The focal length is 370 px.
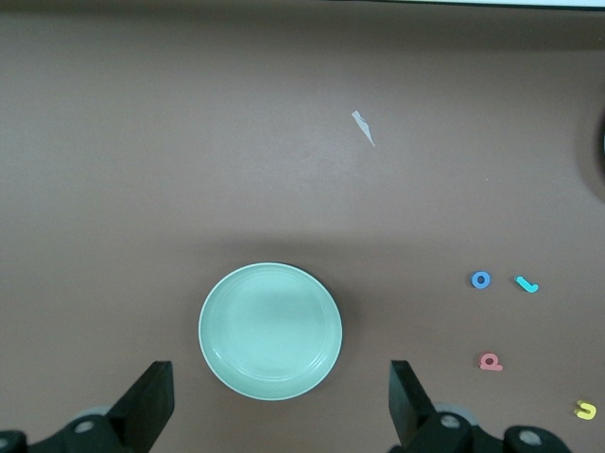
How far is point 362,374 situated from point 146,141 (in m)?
0.450

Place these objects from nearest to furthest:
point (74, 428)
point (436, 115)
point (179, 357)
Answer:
point (74, 428), point (436, 115), point (179, 357)

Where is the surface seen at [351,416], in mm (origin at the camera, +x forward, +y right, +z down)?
(539, 68, 276)

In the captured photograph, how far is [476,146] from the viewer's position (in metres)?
0.494

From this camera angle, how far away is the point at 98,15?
486 millimetres

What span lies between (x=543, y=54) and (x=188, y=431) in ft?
2.395

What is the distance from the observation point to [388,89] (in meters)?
0.489

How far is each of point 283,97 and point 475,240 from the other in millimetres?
329

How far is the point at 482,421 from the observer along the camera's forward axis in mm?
536

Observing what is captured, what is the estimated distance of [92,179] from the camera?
51.0 centimetres

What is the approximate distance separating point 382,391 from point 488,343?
0.550 feet

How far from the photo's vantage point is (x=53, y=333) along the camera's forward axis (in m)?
0.536

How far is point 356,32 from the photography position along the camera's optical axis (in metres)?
0.482

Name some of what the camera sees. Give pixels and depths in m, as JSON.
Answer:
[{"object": "green plate", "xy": [270, 330], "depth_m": 0.523}]

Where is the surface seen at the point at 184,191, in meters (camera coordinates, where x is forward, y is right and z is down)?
(0.509, -0.168, -0.055)

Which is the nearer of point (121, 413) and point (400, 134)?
point (121, 413)

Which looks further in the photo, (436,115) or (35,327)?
(35,327)

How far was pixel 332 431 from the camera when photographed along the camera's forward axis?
54.2cm
